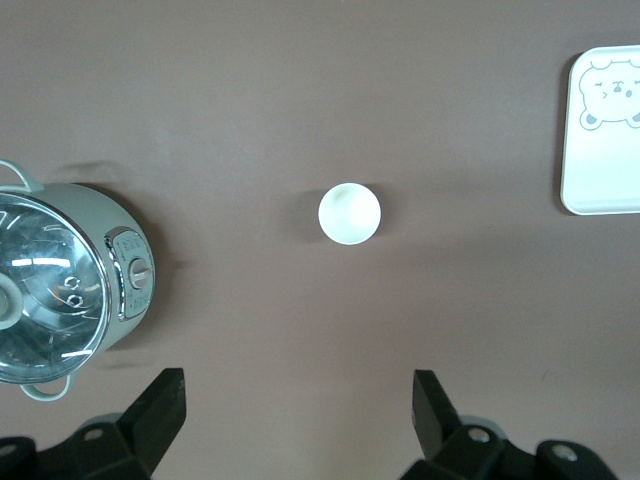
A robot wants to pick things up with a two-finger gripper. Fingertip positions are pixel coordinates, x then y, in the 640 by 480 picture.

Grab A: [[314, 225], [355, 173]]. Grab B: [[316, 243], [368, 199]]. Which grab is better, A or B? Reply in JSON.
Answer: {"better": "A", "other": "finger_hits_object"}

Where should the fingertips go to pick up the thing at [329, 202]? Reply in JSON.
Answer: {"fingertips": [[316, 222], [381, 200]]}

